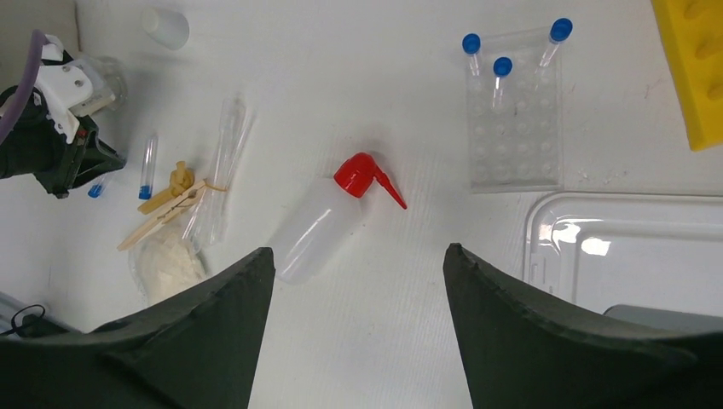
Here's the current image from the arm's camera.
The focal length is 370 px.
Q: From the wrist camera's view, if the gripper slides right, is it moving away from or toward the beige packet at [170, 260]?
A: Away from
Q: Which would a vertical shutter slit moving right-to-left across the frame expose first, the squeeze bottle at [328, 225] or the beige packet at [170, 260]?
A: The squeeze bottle
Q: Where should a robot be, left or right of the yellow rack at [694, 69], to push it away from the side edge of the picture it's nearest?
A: Right
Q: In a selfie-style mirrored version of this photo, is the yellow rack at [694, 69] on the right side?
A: No
